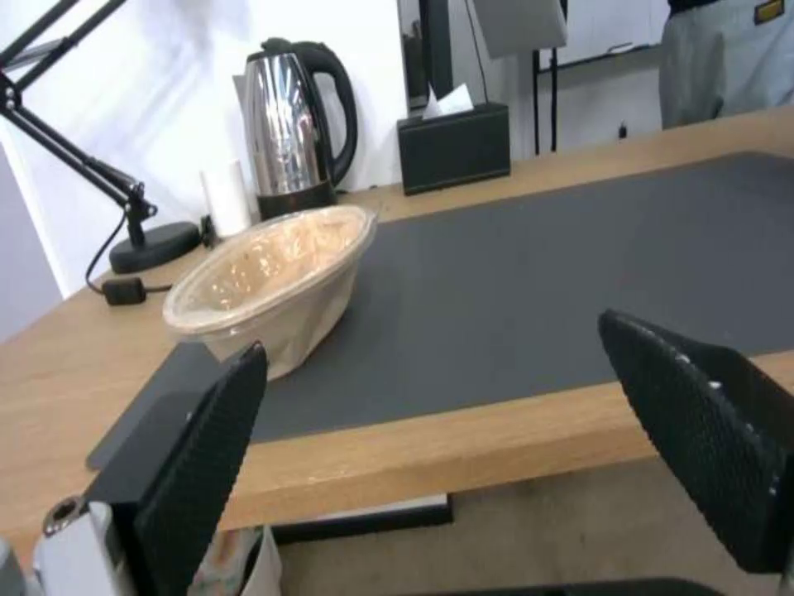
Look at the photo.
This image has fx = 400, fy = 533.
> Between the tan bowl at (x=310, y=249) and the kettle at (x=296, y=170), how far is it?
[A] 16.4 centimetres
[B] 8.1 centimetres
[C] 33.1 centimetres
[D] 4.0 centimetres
C
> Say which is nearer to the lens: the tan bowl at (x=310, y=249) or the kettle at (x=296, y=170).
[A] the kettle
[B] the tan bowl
B
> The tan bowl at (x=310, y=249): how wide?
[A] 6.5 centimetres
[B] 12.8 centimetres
B
